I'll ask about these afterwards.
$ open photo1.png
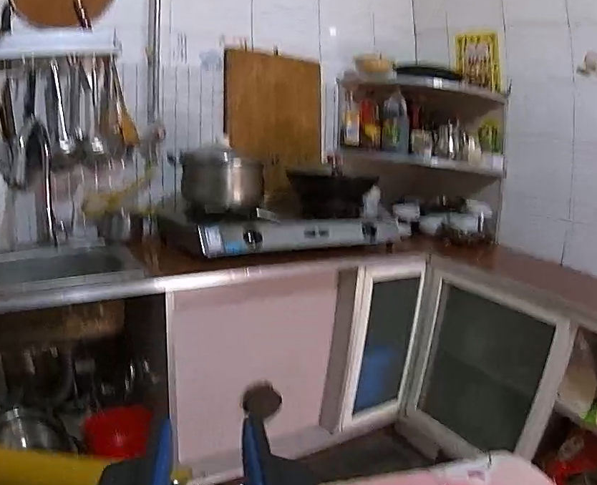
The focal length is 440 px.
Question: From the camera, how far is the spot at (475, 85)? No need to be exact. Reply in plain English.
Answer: The distance from the camera to the spot at (475, 85) is 6ft.

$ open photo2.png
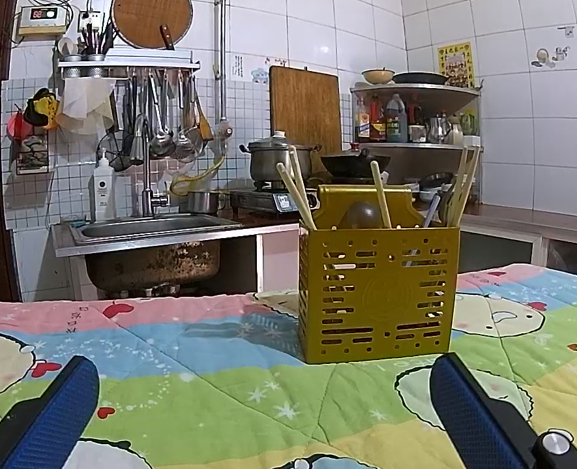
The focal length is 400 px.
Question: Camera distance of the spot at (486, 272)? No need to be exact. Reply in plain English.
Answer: The range from the camera to the spot at (486, 272) is 2ft.

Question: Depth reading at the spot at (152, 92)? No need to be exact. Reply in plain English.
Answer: Seen from the camera, the spot at (152, 92) lies at a depth of 5ft.

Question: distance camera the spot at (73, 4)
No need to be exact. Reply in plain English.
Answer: The z-distance from the camera to the spot at (73, 4) is 4ft.

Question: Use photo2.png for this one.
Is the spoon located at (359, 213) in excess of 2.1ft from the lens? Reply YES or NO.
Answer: NO

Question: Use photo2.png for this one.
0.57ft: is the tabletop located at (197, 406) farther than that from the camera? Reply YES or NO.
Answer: YES

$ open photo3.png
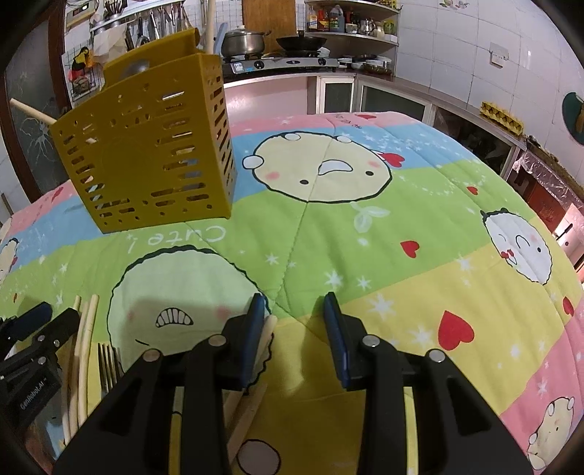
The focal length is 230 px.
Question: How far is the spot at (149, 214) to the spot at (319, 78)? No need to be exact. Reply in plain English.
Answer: A string stretched from the spot at (149, 214) to the spot at (319, 78) would measure 4ft.

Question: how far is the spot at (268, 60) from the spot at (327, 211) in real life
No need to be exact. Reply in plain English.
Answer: The real-world distance between the spot at (327, 211) and the spot at (268, 60) is approximately 4ft.

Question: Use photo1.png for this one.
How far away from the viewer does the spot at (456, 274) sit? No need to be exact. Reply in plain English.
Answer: The distance between the lens and the spot at (456, 274) is 5ft.

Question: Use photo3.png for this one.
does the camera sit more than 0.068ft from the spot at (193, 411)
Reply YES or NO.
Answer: YES

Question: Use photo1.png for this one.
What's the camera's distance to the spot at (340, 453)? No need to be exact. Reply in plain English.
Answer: Measured from the camera, the spot at (340, 453) is 5ft away.

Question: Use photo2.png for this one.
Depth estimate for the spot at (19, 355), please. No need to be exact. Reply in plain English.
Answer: The distance from the camera to the spot at (19, 355) is 1ft.

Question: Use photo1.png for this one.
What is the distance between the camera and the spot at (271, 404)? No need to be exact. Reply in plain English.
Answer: The spot at (271, 404) has a depth from the camera of 4ft.

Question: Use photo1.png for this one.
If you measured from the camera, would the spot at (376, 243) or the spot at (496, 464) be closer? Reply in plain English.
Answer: Between the spot at (376, 243) and the spot at (496, 464), the one more in the foreground is the spot at (496, 464).

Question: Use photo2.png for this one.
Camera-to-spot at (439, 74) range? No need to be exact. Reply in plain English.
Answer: The photo places the spot at (439, 74) at a depth of 7ft.

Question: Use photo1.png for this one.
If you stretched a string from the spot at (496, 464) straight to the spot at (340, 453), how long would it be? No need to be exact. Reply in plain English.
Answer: As the crow flies, the spot at (496, 464) to the spot at (340, 453) is 4ft.

